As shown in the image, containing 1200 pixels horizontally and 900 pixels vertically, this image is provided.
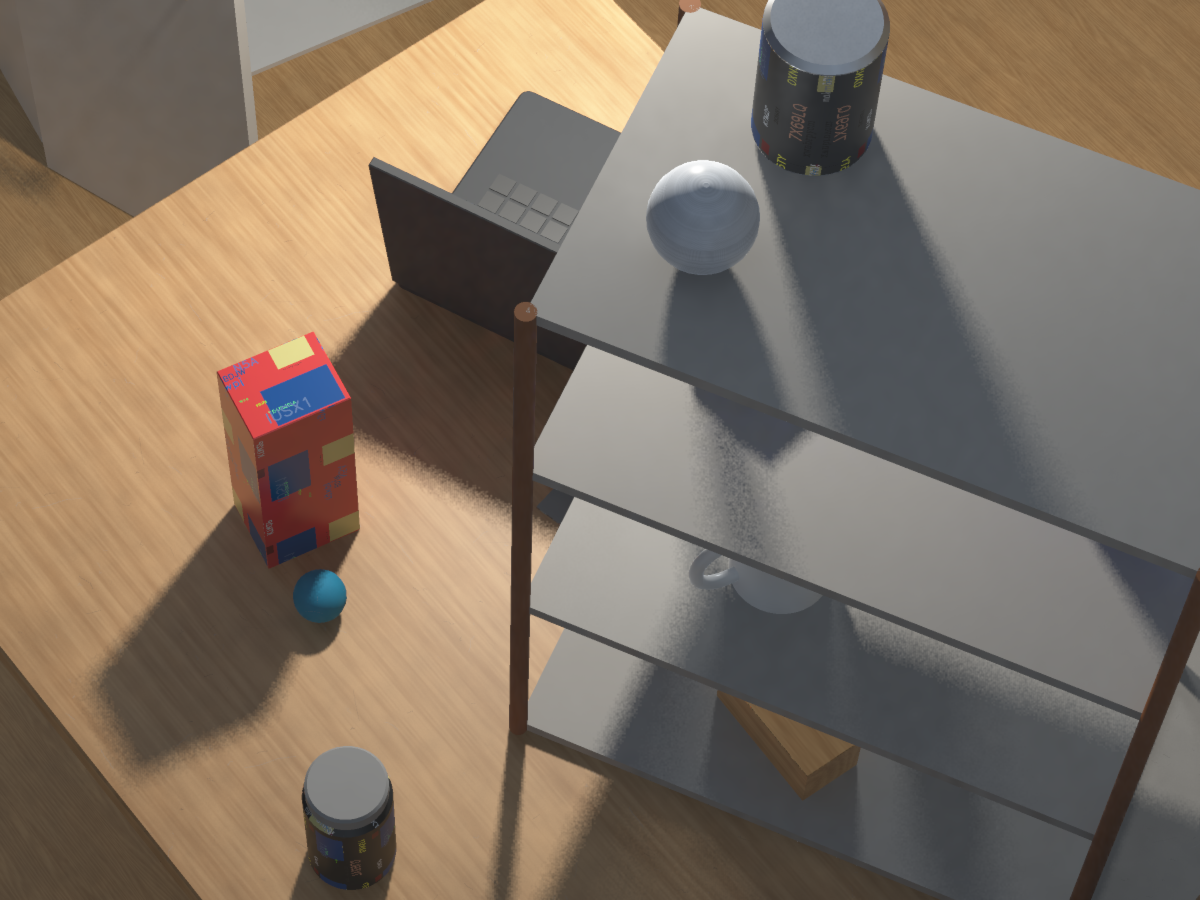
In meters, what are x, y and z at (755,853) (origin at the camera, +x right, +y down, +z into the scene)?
(0.112, 0.290, 2.418)

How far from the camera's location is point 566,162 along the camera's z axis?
2698 millimetres

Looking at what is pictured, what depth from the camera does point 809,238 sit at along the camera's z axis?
2.00 metres

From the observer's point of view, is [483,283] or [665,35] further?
[665,35]

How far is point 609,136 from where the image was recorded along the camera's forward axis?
2.71 metres

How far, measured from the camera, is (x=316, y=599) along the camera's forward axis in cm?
246.9

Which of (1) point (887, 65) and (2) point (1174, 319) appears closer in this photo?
(2) point (1174, 319)

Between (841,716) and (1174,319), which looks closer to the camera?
(1174,319)

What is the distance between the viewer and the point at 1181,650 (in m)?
1.96

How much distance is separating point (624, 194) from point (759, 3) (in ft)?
5.64

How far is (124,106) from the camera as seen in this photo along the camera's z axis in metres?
3.34

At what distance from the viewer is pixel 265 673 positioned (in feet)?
8.13

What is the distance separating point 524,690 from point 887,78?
0.57 m

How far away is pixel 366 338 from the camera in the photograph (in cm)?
262.6

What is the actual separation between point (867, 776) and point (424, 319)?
1.688 ft

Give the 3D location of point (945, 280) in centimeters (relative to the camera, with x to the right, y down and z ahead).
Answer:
(20.5, -10.0, 198.9)

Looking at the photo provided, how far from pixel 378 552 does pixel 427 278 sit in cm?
22.3
